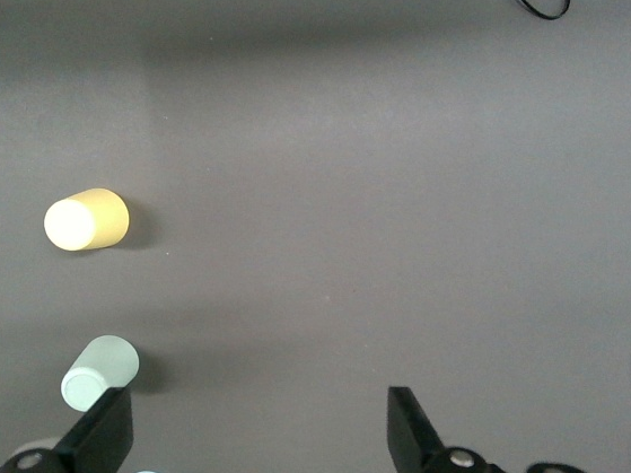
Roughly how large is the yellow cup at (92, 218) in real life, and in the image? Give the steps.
Physical size ≈ 9.9 cm
Edges: (44, 225), (128, 213)
Size in pixels = √((128 - 44)² + (225 - 213)²) = 85 px
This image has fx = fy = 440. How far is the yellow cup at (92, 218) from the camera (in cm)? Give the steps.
Depth = focal length × physical size / size in pixels = 440 × 9.9 / 85 = 51.2 cm
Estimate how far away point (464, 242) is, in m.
0.571
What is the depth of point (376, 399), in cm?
60.5
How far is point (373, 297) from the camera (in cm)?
58.1
